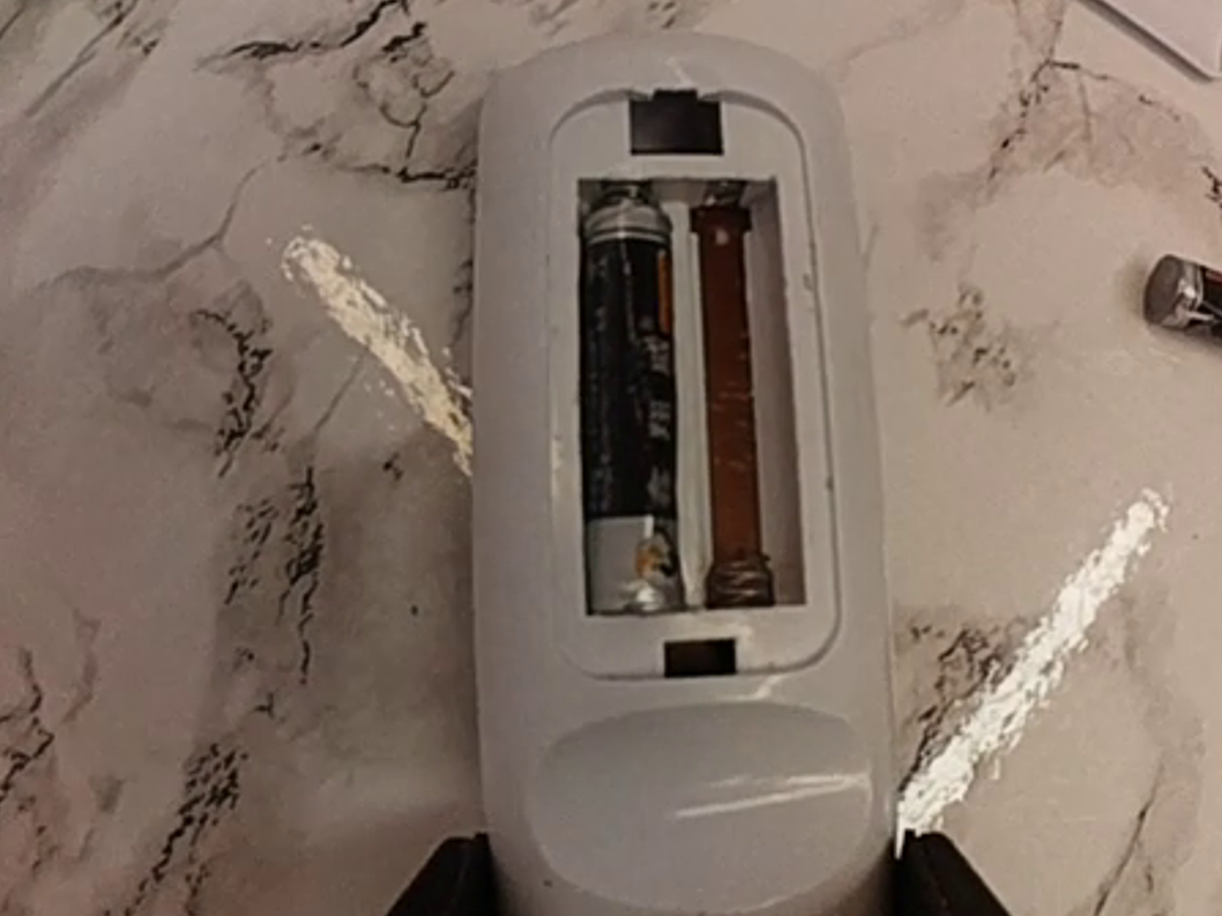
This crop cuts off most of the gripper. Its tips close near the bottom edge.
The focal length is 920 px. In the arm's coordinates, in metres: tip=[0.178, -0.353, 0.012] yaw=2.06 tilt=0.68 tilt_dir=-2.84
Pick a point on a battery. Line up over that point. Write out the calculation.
Battery: pixel (1201, 302)
Where the gripper would land: (696, 885)
Gap right in the picture ≈ 0.072 m
Gap up in the picture ≈ 0.069 m
Picture right, in the arm's axes = (cos(yaw), sin(yaw)) = (cos(2.06), sin(2.06)) = (-0.470, 0.883)
Picture up, in the arm's axes = (-sin(yaw), cos(yaw)) = (-0.883, -0.470)
Move = gap right × picture right + gap up × picture up = 0.072 × (-0.470, 0.883) + 0.069 × (-0.883, -0.470) = (-0.095, 0.031) m
Target = tip + move = (0.178, -0.353) + (-0.095, 0.031) = (0.083, -0.322) m
Length of the move = √((-0.095)² + 0.031²) = 0.100 m
Lined up before the move (within 0.02 m)? 0.100 ≥ 0.02, so no
